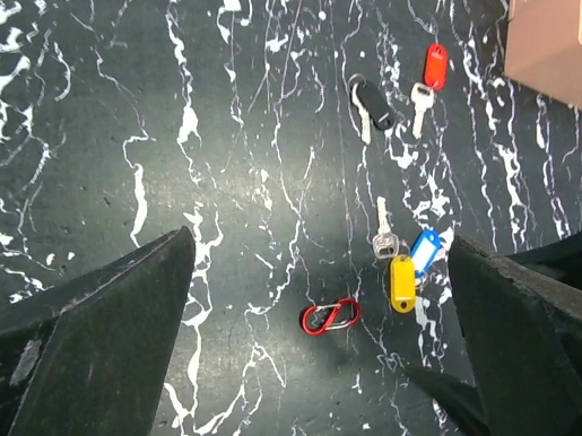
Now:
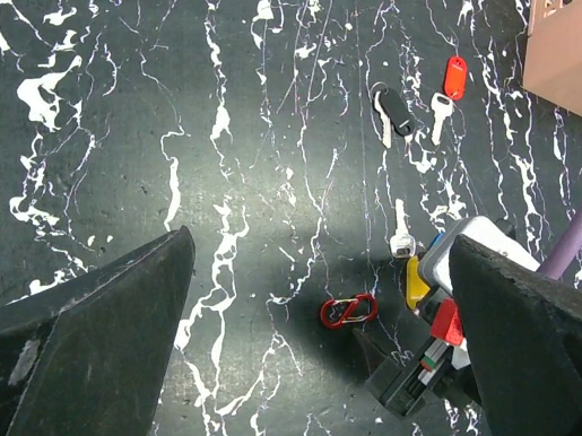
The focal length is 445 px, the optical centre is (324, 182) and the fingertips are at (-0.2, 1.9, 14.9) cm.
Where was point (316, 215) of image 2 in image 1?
[294, 219]
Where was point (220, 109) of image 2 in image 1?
[187, 109]
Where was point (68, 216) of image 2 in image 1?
[23, 234]
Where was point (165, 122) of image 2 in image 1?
[127, 126]
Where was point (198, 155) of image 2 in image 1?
[165, 160]
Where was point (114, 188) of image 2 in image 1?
[73, 200]
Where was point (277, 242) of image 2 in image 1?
[253, 249]
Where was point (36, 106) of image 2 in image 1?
out of view
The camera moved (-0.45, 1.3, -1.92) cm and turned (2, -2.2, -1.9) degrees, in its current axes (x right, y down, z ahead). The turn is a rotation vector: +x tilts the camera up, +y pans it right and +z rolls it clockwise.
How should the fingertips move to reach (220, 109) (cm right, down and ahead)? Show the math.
In image 1: (187, 109)
Lens distortion: small
Without the rotation = (187, 109) rotated by (-2, 2.2, 1.9) degrees = (208, 121)
Shift in x = 208 − 220 = -12 px
Pixels from centre = 208 − 324 = -116 px
Depth = (focal length × move right − pixels from centre × move ahead) / shift = (445 × (-0.45) − (-116) × (-1.92)) / (-12) = (-200.25 − 222.72) / (-12) = -422.97 / (-12) = 35.2 cm
Right of the camera = (x − centre x) × depth / focal length = (220 − 324) × 35.2 / 445 = -8.2 cm
Down from the camera = (y − centre y) × depth / focal length = (109 − 182) × 35.2 / 445 = -5.8 cm
Offset = (right, down, depth) − fingertips = (-8.2, -5.8, 35.2) − (-0.2, 1.9, 14.9) = (-8.0, -7.7, 20.3) cm
Would closing now pinch that exact spot? no
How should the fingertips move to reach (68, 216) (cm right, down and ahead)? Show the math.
In image 1: (23, 234)
Lens distortion: small
Without the rotation = (23, 234) rotated by (-2, 2.2, 1.9) degrees = (44, 239)
Shift in x = 44 − 68 = -24 px
Pixels from centre = 44 − 324 = -280 px
Depth = (focal length × move right − pixels from centre × move ahead) / shift = (445 × (-0.45) − (-280) × (-1.92)) / (-24) = (-200.25 − 537.6) / (-24) = -737.85 / (-24) = 30.7 cm
Right of the camera ≈ -17.8 cm
Down from the camera ≈ 2.3 cm
Offset = (right, down, depth) − fingertips = (-17.8, 2.3, 30.7) − (-0.2, 1.9, 14.9) = (-17.6, 0.4, 15.8) cm
Would closing now pinch that exact spot? no
